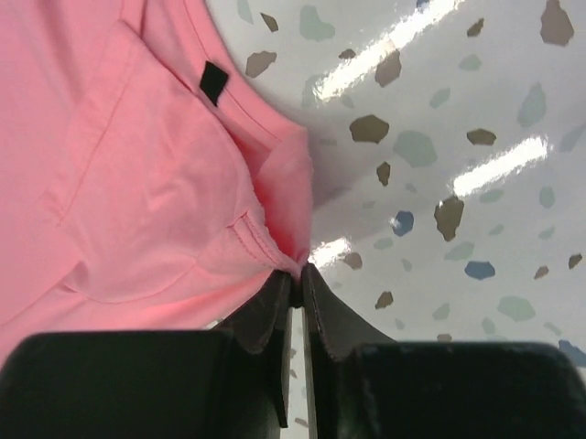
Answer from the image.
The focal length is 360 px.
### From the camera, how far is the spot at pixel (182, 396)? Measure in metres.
Around 0.030 m.

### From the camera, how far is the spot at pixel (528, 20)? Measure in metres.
Around 0.163 m.

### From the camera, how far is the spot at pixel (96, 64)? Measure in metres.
Around 0.232 m.

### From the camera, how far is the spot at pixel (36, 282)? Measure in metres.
Around 0.317 m.

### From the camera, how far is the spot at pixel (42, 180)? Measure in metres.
Around 0.281 m.

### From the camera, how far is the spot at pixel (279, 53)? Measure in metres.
Around 0.200 m.

